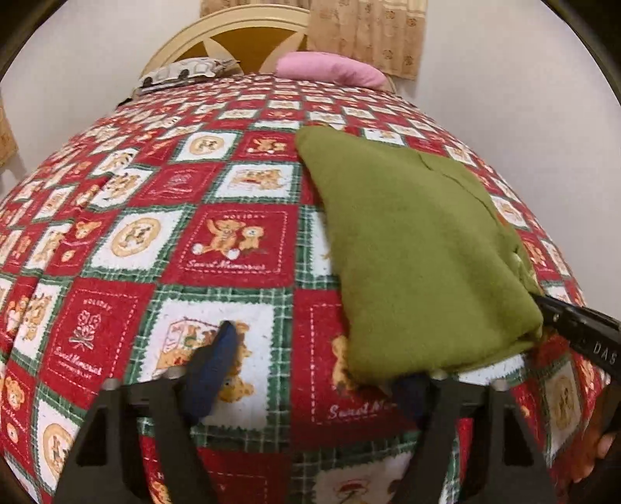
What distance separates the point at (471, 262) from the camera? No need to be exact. 11 centimetres
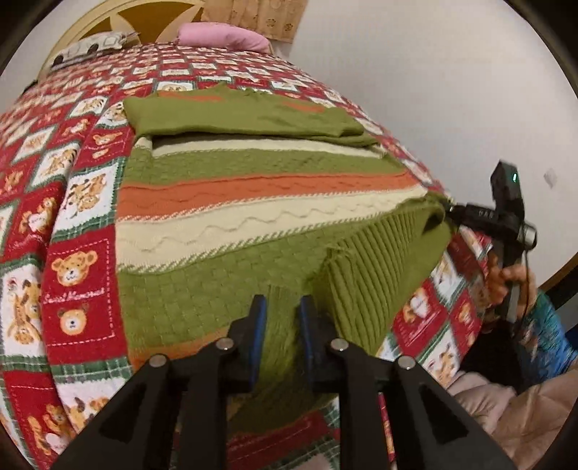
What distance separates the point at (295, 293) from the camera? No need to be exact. 14 centimetres
